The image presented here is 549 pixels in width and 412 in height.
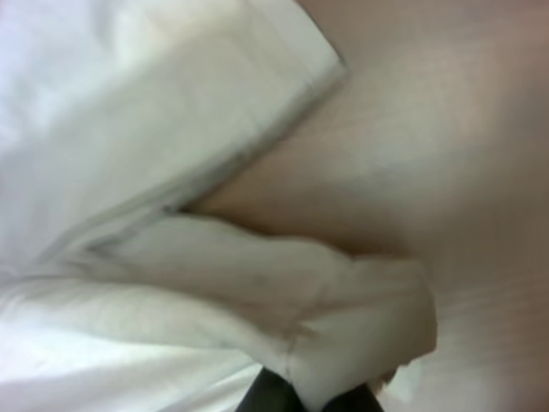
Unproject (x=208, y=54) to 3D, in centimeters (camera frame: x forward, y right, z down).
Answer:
(34.7, -5.3, -12.3)

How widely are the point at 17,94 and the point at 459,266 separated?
425mm

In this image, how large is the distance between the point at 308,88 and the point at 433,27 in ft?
0.325

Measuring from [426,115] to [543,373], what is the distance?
20.1 centimetres

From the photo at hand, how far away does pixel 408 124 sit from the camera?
0.973 feet

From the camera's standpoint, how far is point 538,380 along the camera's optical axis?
0.919ft

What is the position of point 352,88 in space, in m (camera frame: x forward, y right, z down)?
(0.309, 0.058, -0.088)

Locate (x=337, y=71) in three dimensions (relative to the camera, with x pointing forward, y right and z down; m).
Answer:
(0.311, 0.048, -0.101)

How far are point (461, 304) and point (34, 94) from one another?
1.375 feet

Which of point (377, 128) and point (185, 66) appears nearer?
point (377, 128)

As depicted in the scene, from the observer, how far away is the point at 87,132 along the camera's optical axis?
39.9 cm

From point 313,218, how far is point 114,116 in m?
0.203

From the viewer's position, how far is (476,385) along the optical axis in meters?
0.295

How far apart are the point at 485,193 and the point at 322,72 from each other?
14.8cm

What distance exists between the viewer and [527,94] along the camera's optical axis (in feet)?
0.876

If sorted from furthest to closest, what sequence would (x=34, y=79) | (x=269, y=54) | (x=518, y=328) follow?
(x=34, y=79) → (x=269, y=54) → (x=518, y=328)

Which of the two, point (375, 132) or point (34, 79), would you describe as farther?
point (34, 79)

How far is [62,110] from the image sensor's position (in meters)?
0.403

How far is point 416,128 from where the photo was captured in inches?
11.60

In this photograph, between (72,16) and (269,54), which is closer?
(269,54)

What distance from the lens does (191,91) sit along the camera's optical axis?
1.168 feet

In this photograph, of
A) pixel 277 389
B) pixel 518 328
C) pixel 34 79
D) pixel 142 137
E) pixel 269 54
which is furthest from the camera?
pixel 34 79

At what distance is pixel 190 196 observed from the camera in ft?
1.197
